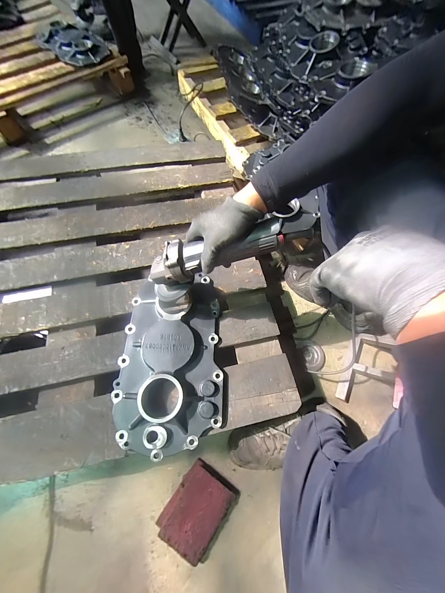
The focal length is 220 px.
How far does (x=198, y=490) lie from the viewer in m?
0.501

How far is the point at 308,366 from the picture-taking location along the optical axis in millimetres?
634

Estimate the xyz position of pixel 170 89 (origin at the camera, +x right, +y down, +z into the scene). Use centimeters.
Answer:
(-26.7, -107.2, 113.4)

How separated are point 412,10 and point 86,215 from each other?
3.370 ft

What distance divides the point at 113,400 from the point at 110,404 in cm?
1.7

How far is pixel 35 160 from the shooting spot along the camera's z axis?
705mm

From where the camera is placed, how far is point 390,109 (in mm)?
252

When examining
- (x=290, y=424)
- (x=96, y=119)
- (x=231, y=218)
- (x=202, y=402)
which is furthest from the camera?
(x=96, y=119)

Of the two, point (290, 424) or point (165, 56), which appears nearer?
point (290, 424)

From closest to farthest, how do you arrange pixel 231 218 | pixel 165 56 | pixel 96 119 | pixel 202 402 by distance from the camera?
pixel 231 218, pixel 202 402, pixel 96 119, pixel 165 56

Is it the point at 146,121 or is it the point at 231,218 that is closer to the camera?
the point at 231,218

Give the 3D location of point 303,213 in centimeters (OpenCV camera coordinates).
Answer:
(23.6, -24.2, 63.9)

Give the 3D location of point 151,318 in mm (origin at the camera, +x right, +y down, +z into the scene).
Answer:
(-170, 54, 525)

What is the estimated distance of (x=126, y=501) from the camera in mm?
512

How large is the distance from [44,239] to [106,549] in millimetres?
752

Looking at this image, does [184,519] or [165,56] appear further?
[165,56]

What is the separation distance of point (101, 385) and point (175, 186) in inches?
23.67

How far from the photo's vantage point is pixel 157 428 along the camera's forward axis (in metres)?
0.427

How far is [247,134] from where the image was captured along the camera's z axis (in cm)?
86.8

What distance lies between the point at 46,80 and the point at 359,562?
61.27 inches

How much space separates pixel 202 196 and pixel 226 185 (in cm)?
8.8

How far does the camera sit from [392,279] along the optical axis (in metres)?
0.161

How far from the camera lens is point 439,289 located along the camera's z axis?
13.6 centimetres
